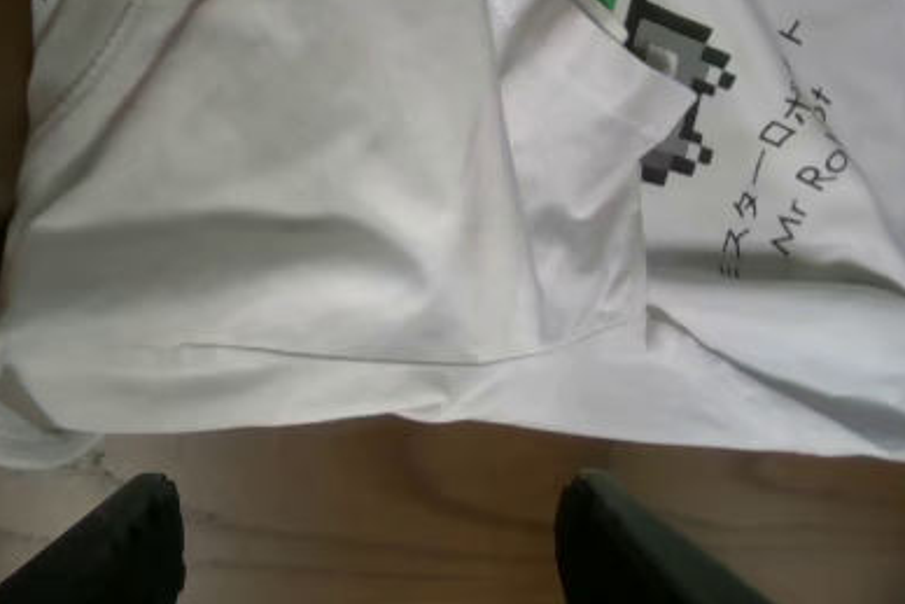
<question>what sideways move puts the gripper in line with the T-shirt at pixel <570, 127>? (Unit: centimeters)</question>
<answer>Approximately 6.8 centimeters right.</answer>
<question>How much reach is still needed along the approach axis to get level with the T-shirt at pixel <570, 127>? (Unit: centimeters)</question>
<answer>I'd say 17.5 centimeters.</answer>
